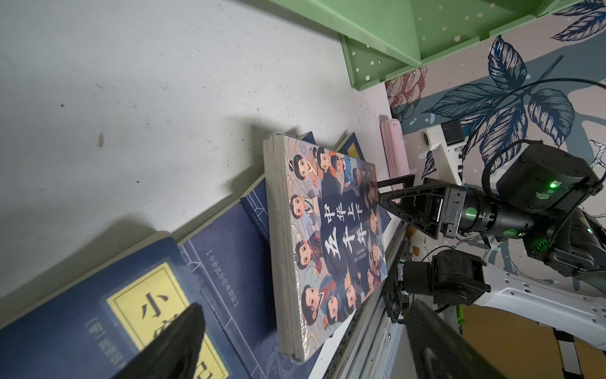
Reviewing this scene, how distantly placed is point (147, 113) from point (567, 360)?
3.354 feet

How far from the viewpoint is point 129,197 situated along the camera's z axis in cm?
14.4

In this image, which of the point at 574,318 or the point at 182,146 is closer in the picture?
the point at 182,146

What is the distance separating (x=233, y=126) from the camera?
21.1 cm

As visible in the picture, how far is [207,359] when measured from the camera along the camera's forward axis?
0.510 feet

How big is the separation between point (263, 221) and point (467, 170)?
0.673 meters

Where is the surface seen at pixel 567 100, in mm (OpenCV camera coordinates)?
(585, -185, 494)

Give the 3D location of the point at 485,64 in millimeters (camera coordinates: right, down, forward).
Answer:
(456, -291, 554)

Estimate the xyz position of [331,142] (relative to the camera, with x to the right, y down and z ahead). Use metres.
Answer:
(0.045, -0.070, 0.358)

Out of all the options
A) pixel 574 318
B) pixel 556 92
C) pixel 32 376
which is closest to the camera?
pixel 32 376

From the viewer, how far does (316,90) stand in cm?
33.8

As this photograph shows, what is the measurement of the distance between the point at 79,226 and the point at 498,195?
43.2 cm

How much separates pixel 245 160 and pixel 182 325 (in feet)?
0.507

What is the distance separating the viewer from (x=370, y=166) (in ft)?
1.186

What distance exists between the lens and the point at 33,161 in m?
0.114

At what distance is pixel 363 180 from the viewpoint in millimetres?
330

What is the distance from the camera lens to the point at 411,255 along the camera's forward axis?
1.953 ft

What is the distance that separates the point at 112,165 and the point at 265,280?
0.461 ft

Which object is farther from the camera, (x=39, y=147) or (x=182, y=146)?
(x=182, y=146)

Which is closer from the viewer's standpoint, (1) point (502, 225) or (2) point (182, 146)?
(2) point (182, 146)

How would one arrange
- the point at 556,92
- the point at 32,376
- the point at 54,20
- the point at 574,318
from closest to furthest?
the point at 32,376
the point at 54,20
the point at 574,318
the point at 556,92

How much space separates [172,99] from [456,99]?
699mm

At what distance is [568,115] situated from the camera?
1.639 ft
